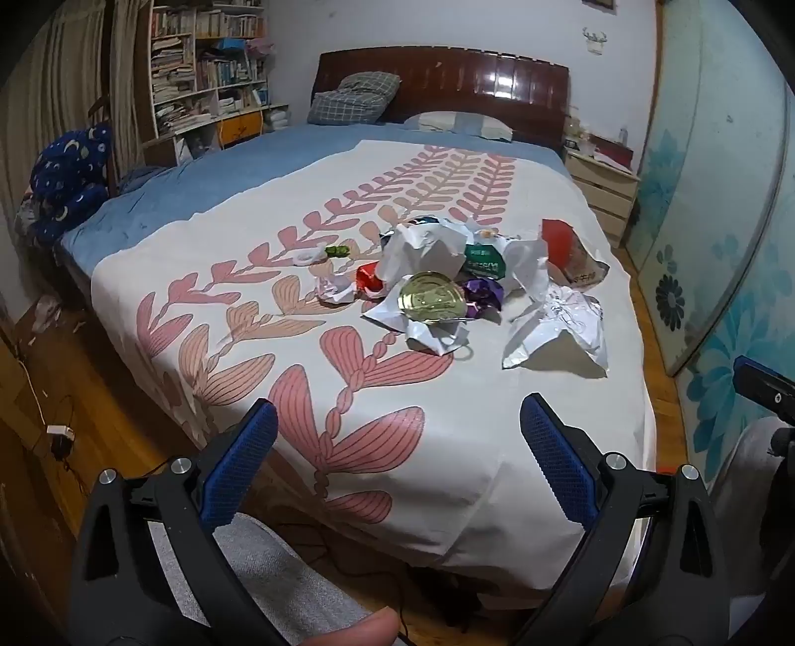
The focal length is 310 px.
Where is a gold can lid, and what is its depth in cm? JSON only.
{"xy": [429, 297], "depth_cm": 24.9}
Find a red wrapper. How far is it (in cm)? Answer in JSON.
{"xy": [365, 274], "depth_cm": 31.7}
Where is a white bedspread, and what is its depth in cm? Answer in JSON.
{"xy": [401, 447], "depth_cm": 17.1}
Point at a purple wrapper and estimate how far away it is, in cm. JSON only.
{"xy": [484, 292], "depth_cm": 25.8}
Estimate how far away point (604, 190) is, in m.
1.375
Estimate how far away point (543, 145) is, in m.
1.506
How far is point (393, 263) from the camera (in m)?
0.280
